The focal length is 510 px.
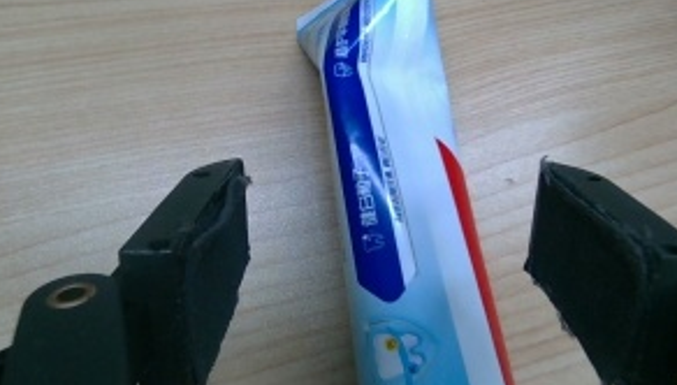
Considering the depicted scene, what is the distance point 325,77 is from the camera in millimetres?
136

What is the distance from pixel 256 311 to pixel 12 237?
76mm

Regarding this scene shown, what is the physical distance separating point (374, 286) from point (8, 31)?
16.4 cm

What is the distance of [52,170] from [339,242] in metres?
0.094

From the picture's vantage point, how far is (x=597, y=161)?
0.572 ft

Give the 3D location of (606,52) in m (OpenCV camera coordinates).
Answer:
(0.106, -0.055, 0.194)

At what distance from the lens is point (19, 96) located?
0.556 feet

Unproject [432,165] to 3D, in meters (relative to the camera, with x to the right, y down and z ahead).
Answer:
(0.024, -0.007, 0.130)

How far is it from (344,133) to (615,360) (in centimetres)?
7.7

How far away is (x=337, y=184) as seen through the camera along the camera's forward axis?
127mm

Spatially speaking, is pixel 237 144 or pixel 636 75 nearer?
pixel 237 144

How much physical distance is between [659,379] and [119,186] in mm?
147

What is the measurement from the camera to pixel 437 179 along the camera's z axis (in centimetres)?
12.8

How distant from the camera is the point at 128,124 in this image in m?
0.168

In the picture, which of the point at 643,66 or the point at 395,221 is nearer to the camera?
the point at 395,221

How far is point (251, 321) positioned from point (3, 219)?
0.082 m

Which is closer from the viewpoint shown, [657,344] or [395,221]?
[657,344]

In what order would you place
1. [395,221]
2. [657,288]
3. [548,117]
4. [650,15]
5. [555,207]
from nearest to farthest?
1. [657,288]
2. [555,207]
3. [395,221]
4. [548,117]
5. [650,15]

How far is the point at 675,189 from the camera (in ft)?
0.564

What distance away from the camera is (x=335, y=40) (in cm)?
13.9

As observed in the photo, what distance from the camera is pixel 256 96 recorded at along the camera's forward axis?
0.576 feet

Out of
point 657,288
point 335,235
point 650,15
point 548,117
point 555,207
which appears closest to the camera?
point 657,288

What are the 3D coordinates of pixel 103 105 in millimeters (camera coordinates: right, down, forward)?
(-80, -30, 170)
